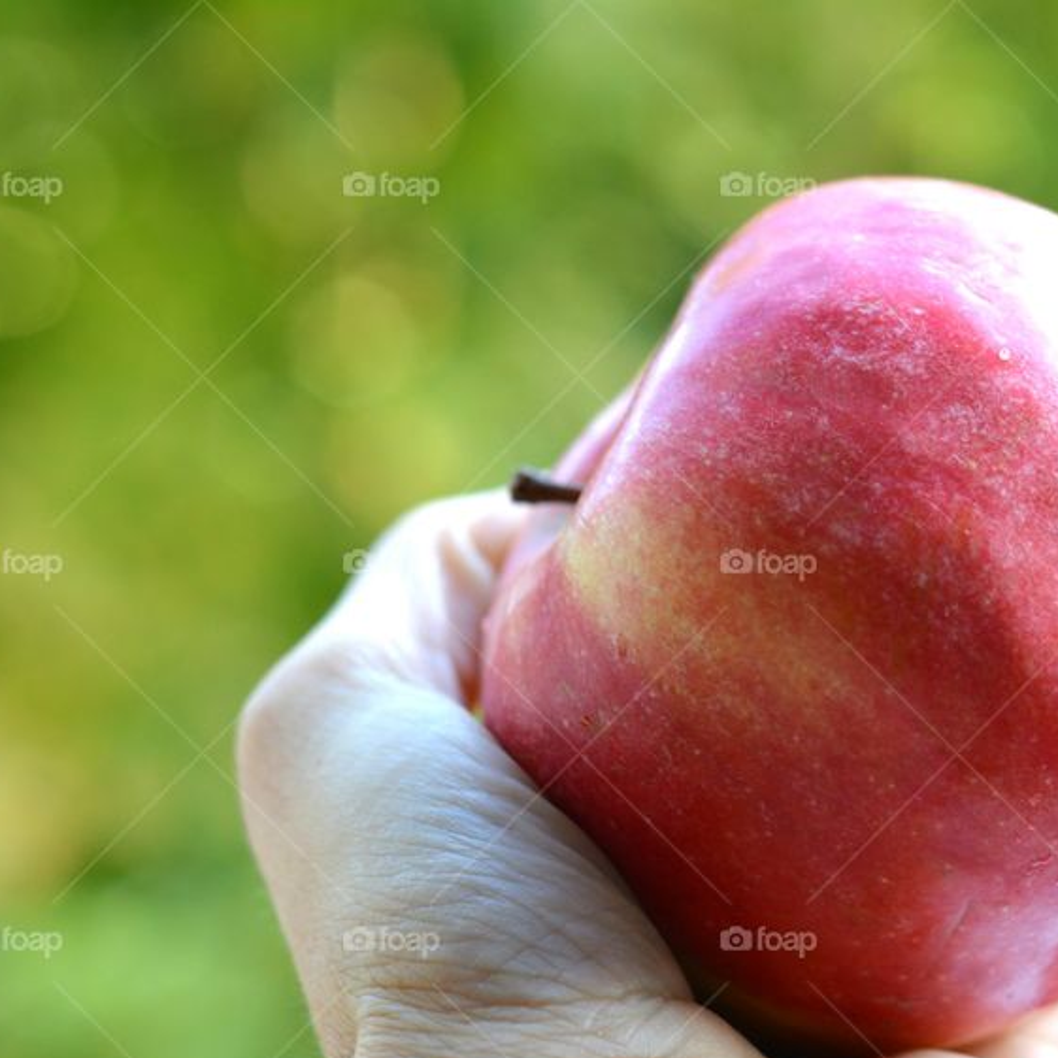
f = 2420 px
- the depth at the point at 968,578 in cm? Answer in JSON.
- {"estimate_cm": 23.0}
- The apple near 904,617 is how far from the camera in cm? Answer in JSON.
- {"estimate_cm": 22.9}
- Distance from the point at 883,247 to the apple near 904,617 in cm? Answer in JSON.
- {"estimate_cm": 4.0}
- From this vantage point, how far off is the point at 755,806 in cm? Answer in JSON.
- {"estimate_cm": 23.5}
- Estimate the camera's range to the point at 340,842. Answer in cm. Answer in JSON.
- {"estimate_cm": 25.0}
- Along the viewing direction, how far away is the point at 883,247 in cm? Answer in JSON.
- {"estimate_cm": 24.5}
